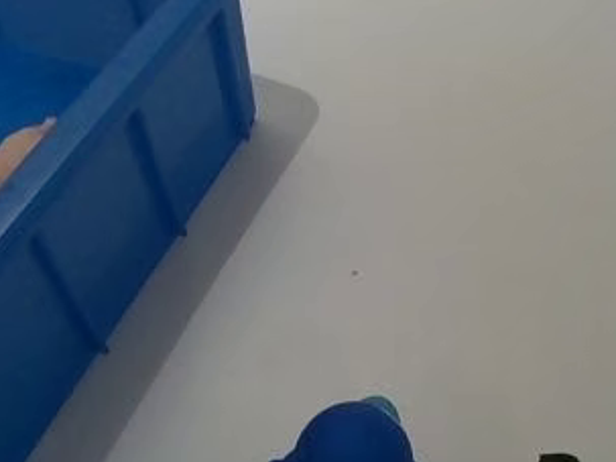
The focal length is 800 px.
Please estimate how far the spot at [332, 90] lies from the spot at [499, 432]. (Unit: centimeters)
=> 14.9
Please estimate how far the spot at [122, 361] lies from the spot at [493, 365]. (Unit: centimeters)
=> 10.6
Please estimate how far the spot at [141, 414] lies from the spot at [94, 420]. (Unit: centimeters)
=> 1.3
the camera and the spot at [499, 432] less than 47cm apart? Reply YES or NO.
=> YES
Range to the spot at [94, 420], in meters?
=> 0.221
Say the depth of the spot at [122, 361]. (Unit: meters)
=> 0.233
